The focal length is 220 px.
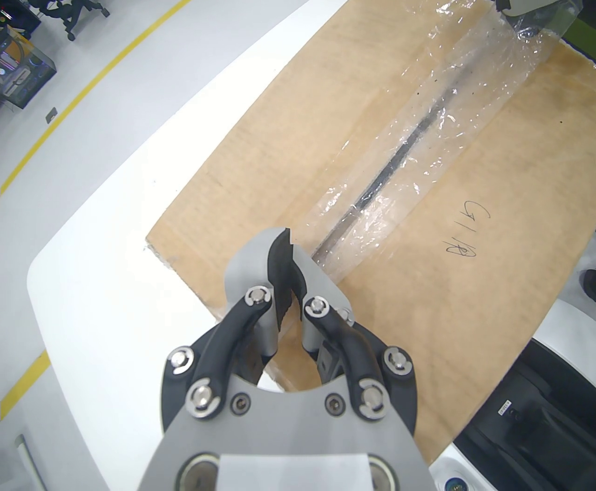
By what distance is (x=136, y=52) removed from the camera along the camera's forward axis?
1464 millimetres

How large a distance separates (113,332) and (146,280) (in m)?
0.105

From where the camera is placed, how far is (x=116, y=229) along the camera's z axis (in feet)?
1.292

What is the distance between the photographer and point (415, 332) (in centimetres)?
12.5

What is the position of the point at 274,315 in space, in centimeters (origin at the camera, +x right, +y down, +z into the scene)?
(-0.6, 2.8, 9.1)

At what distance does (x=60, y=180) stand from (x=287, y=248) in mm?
2011

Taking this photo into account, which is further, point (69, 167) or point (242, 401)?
point (69, 167)

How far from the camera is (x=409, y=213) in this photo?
0.137 metres

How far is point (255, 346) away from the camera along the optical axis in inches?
3.36

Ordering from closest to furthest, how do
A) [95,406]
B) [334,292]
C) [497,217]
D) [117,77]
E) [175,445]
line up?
[175,445]
[334,292]
[497,217]
[95,406]
[117,77]

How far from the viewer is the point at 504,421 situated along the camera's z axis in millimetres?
487

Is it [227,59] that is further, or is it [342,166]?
[227,59]

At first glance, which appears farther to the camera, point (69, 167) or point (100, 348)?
point (69, 167)

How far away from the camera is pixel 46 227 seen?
1.310m

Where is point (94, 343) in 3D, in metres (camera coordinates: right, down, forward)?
(-0.335, 0.164, 0.361)

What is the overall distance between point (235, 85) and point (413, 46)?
34.3 cm

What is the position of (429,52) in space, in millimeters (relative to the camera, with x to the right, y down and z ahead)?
(102, -143, 151)

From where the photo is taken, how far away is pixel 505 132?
5.23 inches

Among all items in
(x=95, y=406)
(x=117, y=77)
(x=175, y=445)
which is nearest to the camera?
(x=175, y=445)

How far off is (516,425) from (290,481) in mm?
793

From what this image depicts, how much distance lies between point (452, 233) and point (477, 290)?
3.5 centimetres

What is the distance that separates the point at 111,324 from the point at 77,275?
0.430ft

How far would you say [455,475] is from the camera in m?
0.410
